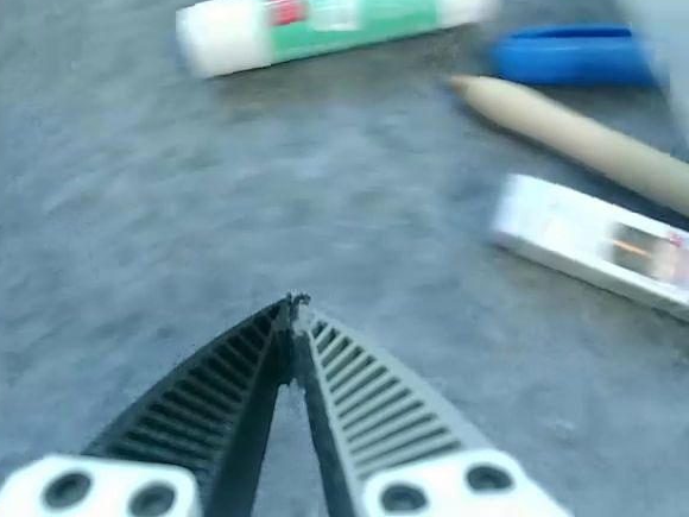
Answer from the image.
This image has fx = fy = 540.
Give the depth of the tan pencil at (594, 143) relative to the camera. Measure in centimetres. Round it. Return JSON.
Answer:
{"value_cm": 14}
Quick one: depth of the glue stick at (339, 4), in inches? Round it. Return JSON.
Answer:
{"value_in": 6}
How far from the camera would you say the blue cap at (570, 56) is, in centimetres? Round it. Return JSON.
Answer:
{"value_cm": 15}
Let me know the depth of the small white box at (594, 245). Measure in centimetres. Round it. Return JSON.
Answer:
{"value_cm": 14}
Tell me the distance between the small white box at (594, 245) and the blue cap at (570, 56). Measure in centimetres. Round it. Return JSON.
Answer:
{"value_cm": 5}
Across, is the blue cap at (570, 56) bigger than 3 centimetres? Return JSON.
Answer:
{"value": false}
